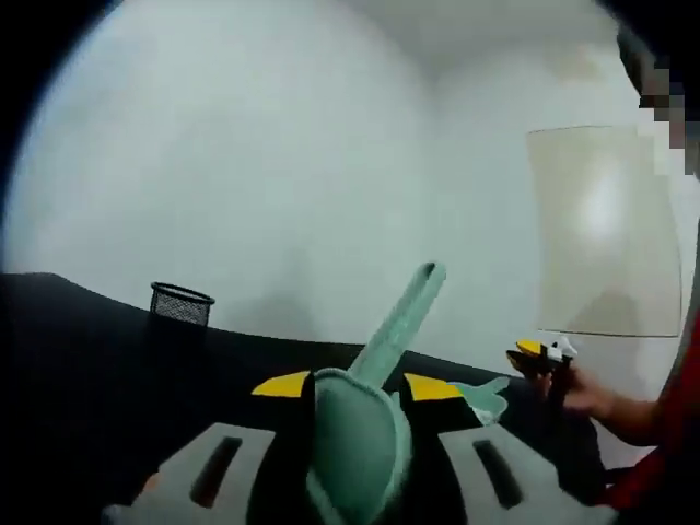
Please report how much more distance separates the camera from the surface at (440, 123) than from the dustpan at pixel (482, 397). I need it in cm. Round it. 71
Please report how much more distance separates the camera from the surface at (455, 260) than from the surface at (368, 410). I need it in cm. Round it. 72
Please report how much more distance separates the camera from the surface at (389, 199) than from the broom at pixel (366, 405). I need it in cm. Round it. 75
